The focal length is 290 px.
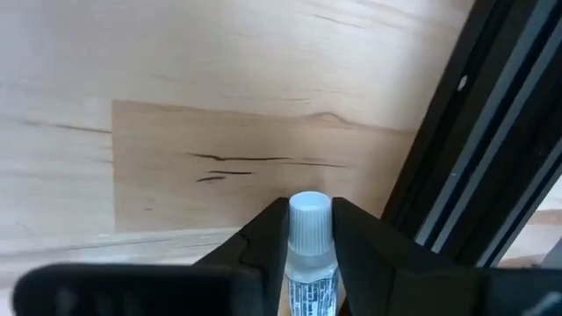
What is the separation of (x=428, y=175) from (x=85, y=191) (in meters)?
0.119

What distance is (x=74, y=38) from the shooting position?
5.9 centimetres

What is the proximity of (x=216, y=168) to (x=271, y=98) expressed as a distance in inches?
1.04

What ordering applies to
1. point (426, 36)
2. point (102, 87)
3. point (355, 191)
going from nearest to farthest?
point (102, 87) < point (426, 36) < point (355, 191)

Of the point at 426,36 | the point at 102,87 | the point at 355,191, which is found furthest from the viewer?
the point at 355,191

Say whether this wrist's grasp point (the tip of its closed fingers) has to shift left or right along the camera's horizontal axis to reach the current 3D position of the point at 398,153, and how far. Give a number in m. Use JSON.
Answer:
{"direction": "right", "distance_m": 0.034}

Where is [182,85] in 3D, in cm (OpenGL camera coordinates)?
(-2.4, 1.8, -7.0)

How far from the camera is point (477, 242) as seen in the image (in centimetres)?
14.3

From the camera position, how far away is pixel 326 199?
0.325ft

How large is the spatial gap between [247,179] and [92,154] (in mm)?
42

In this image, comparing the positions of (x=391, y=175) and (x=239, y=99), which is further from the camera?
(x=391, y=175)

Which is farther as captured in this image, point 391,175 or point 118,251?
point 391,175

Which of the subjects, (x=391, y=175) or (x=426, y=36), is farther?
(x=391, y=175)

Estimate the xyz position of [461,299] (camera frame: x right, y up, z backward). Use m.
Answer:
(0.025, -0.020, -0.039)

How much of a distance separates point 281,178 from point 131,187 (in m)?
0.045

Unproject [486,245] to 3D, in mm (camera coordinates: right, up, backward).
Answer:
(104, -43, -142)

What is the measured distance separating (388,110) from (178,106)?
0.219 feet

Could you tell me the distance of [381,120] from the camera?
0.097 metres

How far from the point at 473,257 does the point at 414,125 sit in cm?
9.0

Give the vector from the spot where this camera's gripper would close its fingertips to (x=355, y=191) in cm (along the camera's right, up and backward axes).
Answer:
(1.8, 0.6, -0.1)

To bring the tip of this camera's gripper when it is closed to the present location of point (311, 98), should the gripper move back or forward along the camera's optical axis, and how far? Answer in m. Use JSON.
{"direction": "back", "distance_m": 0.025}

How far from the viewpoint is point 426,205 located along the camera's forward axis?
116 mm

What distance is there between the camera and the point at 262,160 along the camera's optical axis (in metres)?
0.089

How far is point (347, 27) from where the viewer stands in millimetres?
77

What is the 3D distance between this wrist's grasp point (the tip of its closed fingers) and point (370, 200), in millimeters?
27

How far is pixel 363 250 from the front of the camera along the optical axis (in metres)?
0.073

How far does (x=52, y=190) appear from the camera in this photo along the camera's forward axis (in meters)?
0.073
